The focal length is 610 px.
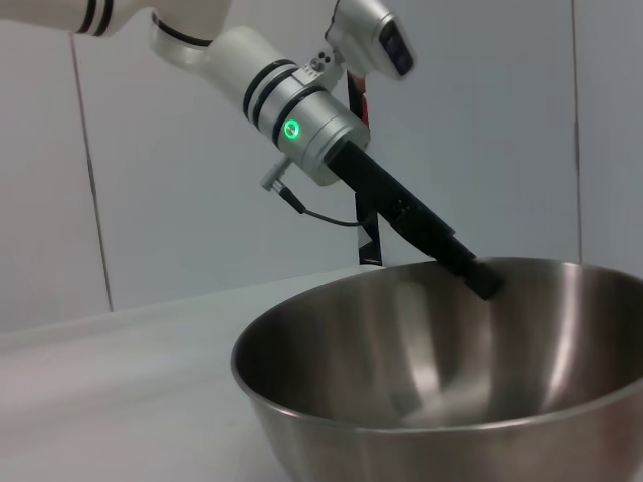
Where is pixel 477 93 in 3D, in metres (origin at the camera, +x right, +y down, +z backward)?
(0.179, -0.178, -0.732)

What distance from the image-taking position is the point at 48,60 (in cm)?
75.2

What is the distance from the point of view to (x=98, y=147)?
0.792m

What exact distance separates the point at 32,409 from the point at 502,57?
23.15 inches

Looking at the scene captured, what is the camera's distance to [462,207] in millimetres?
795

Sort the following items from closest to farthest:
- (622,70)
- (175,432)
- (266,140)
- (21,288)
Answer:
1. (175,432)
2. (622,70)
3. (21,288)
4. (266,140)

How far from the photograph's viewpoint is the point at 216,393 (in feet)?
1.681

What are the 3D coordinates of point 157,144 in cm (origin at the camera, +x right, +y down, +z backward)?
(-23.2, -13.3, -82.7)

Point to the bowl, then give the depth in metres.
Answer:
(432, 393), 0.393 metres

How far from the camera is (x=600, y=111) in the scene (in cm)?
59.6

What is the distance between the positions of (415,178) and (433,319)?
1.594 feet

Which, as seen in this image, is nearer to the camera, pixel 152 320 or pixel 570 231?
pixel 570 231

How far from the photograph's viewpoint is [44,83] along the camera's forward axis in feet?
2.471

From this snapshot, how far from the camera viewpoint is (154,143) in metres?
0.825

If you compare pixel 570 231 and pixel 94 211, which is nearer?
pixel 570 231

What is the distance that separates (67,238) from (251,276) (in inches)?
10.28

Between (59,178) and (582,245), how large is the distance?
0.626 meters

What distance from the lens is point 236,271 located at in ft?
2.977
